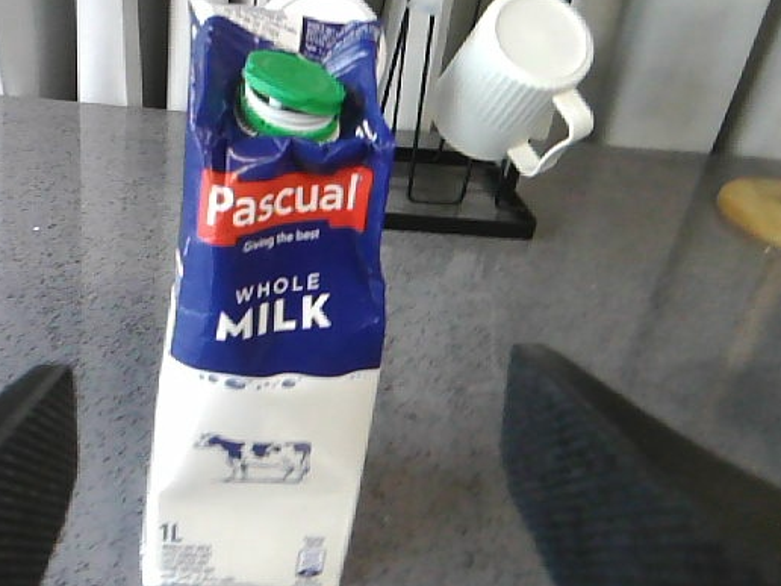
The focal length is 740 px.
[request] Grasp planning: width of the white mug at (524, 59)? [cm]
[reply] 9.9 cm.
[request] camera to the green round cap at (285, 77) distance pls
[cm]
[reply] 20.9 cm.
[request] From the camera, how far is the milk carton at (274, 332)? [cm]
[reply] 22.4 cm.
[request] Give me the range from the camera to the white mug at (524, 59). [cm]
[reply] 47.5 cm.
